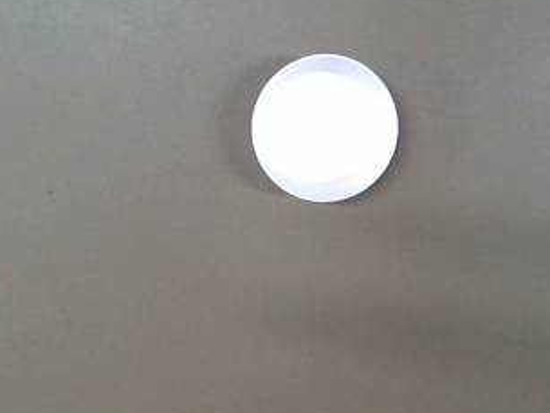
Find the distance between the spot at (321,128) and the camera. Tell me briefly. The spot at (321,128) sits 60.5 cm from the camera.
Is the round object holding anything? It looks empty, with nothing visible inside it.
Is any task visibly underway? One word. No
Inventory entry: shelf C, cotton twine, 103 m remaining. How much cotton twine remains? There are 103 m of cotton twine remaining.
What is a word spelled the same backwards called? A palindrome
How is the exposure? The bright round area is overexposed, while the surroundings are dim.
